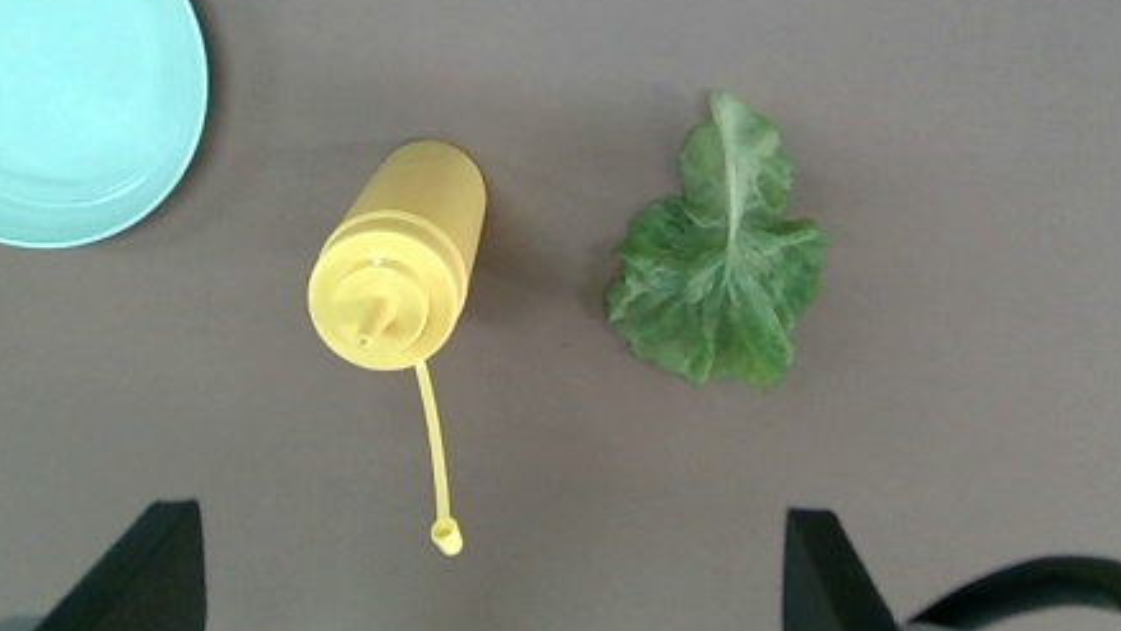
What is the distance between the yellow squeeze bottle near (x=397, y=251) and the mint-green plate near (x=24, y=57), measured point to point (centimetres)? 29.0 cm
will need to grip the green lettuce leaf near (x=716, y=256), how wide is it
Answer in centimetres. 11.1 cm
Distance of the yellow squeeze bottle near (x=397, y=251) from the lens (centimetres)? 39.4 cm
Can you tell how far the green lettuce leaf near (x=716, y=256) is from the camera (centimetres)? 54.7 cm
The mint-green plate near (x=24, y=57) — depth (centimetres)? 54.1 cm
